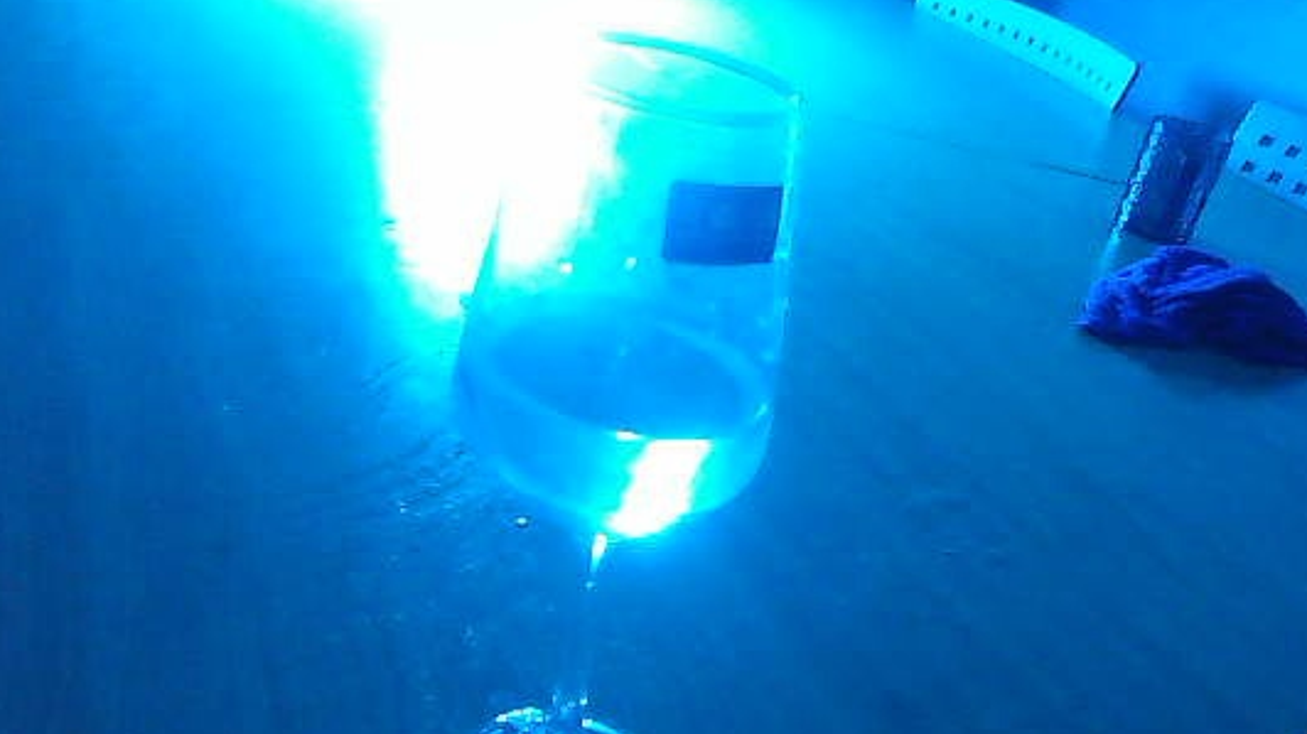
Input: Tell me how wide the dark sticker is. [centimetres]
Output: 1.5
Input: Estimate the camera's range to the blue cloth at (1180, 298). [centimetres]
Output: 79.1
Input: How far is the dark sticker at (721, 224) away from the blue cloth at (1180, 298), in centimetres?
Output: 65.7
